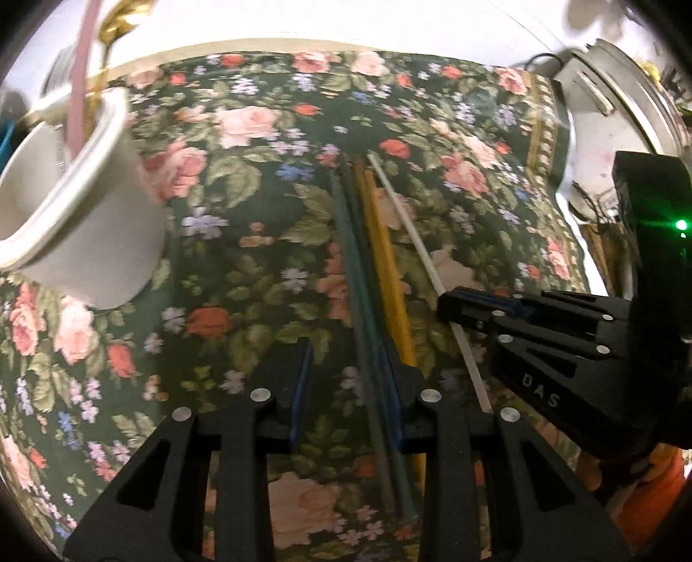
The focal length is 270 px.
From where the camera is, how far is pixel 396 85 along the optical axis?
254mm

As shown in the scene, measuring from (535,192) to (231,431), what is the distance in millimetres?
389

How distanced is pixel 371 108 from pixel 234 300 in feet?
0.731

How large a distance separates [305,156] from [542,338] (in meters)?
0.190

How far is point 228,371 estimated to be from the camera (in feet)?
0.410

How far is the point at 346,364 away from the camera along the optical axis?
14.4 cm

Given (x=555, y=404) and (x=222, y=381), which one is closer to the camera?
(x=555, y=404)

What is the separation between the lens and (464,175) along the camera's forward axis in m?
0.229

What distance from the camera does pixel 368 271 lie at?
0.536 feet

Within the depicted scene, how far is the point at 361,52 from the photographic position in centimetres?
22.9

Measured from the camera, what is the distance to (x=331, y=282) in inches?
6.22

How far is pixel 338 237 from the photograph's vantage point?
0.554 feet

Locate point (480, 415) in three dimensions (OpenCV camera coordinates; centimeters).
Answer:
(4.0, 4.1, 6.5)

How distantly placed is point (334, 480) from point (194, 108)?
30.1 centimetres

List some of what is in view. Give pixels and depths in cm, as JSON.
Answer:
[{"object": "green chopstick", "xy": [352, 276], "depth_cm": 16.0}]

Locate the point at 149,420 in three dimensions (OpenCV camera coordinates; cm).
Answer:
(-10.9, 7.8, 10.0)

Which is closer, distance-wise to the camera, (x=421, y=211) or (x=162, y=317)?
(x=162, y=317)

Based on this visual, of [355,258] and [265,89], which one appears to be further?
[265,89]
